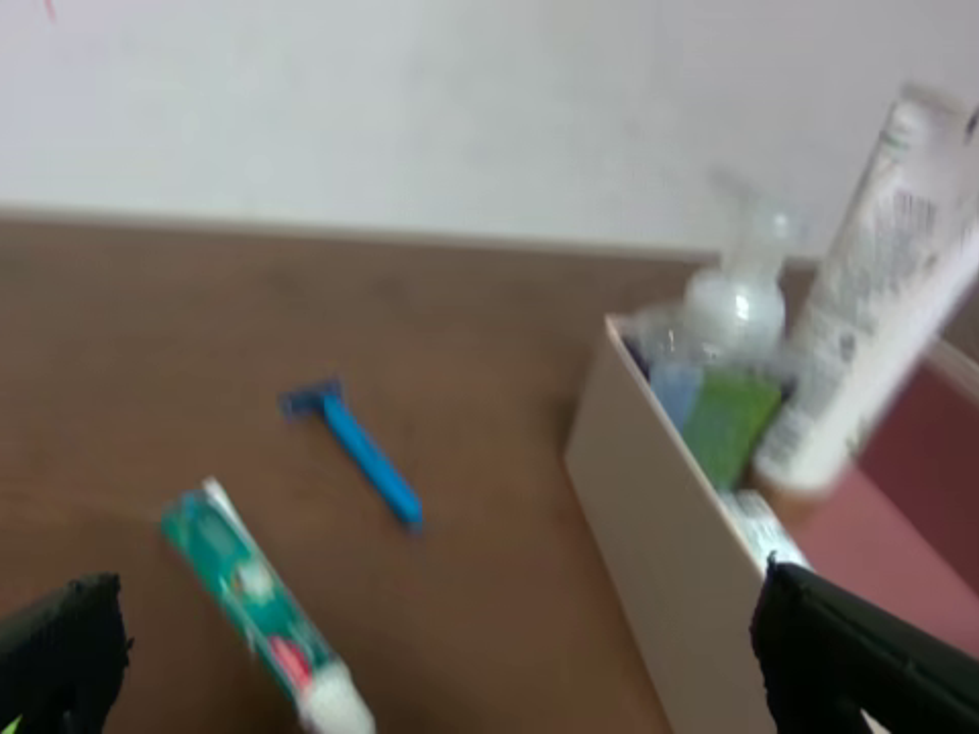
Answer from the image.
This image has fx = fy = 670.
Current distance from fingertips to the toothpaste tube near 202,527?

22.2 cm.

